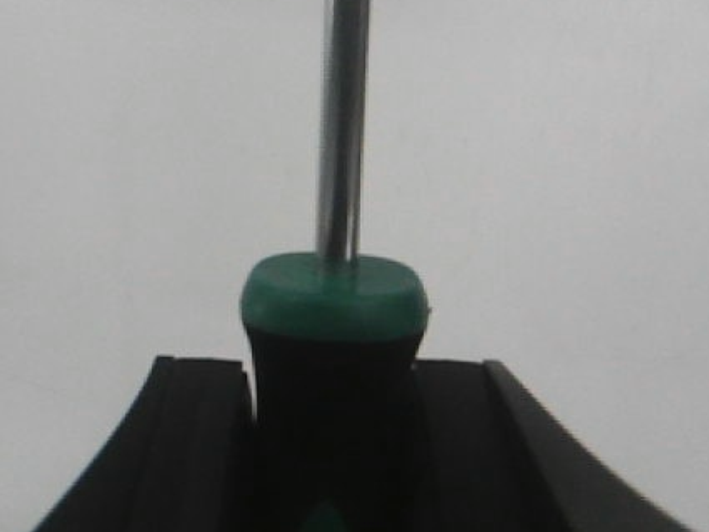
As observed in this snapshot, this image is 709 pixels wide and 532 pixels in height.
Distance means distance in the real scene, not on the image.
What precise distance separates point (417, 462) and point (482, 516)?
0.01m

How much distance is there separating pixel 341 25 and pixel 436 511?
0.06 meters

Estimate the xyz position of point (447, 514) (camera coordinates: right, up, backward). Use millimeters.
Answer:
(9, -23, -80)

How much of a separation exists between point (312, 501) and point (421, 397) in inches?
0.67

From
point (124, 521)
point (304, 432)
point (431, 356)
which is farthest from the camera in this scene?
point (431, 356)

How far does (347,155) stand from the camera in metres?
0.10

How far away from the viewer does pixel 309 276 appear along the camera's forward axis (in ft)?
0.32

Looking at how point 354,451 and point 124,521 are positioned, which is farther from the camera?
point 354,451

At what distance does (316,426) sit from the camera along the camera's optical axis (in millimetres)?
96

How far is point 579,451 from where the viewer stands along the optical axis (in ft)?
0.29

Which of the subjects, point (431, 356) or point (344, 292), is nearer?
point (344, 292)

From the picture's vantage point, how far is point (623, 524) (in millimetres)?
74

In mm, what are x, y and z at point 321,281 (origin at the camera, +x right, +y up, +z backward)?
(-4, -2, -96)

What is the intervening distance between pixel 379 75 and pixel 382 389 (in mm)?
193

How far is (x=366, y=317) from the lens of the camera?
0.301 feet

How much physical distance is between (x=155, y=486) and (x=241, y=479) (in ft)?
0.04

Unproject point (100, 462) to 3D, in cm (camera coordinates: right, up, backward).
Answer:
(-2.6, -2.0, -8.5)

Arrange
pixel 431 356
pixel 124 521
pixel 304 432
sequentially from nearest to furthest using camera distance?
pixel 124 521 → pixel 304 432 → pixel 431 356

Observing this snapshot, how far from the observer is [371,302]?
9.2cm

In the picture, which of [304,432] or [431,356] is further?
[431,356]

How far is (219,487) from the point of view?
0.264ft

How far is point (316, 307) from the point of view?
0.09 m
